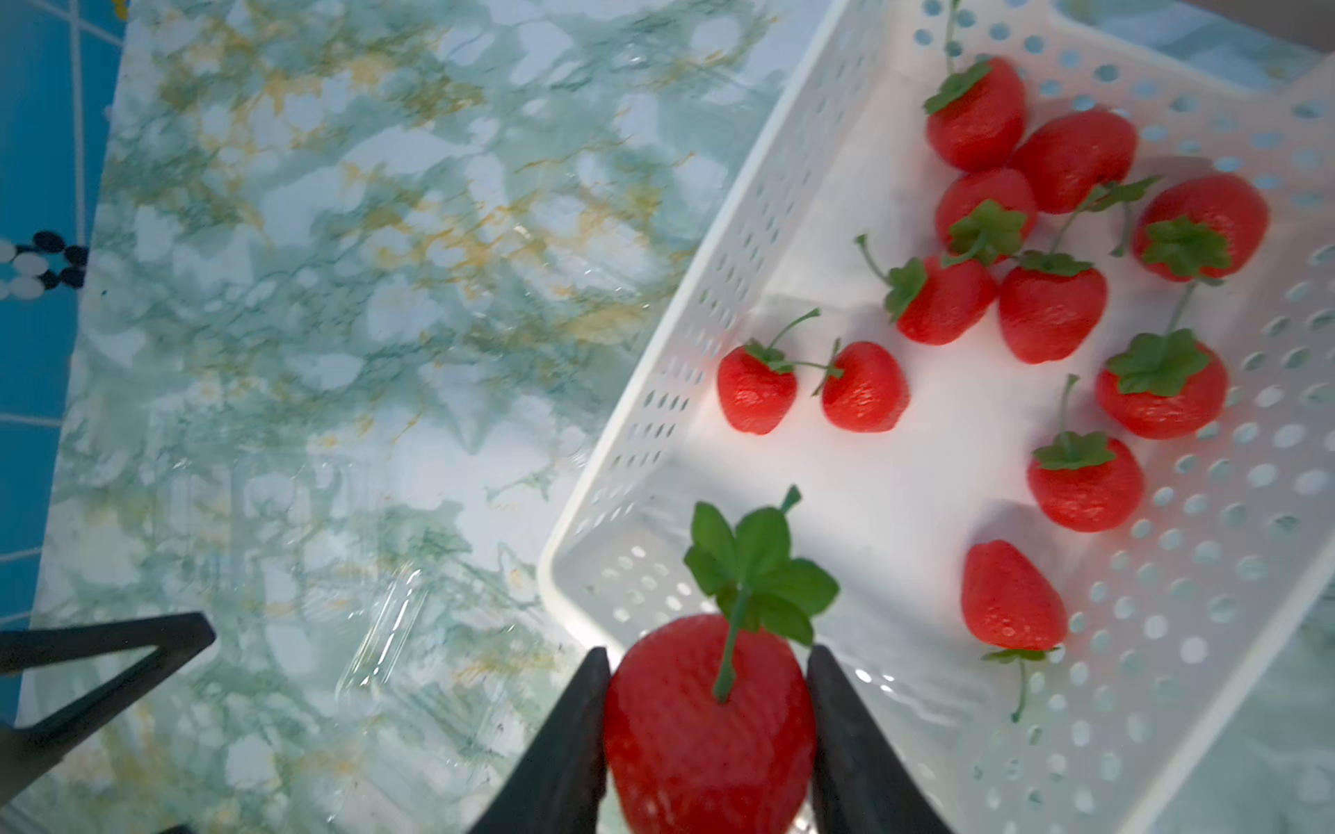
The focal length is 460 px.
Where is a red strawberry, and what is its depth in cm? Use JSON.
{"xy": [1078, 151], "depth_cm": 19.2}
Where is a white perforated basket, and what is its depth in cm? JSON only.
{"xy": [1189, 592], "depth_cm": 16.1}
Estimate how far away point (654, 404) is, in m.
0.205
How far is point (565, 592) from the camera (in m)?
0.185
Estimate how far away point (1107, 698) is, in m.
0.168
